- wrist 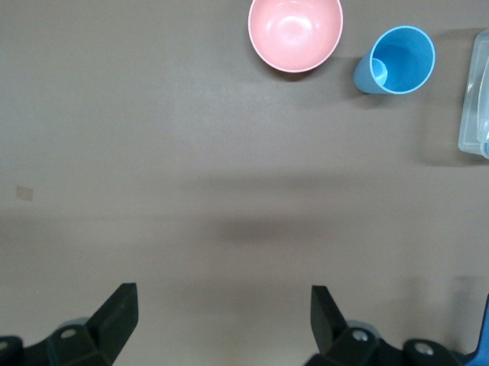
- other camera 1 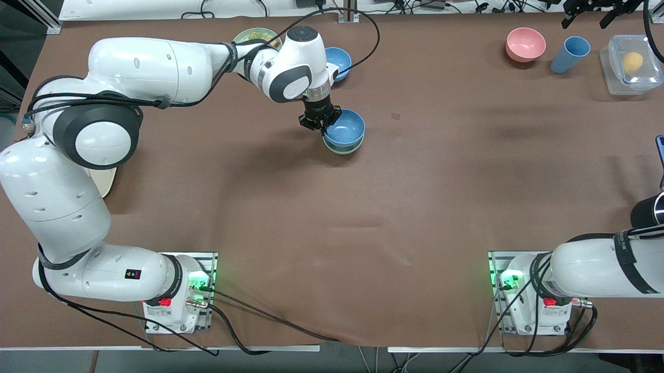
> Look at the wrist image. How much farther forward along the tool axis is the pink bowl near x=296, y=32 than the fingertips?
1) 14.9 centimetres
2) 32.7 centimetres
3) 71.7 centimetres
2
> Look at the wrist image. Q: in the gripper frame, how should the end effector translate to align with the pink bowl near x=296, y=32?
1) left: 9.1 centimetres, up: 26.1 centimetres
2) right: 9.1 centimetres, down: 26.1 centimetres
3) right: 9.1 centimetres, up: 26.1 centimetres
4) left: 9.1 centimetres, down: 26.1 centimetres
3
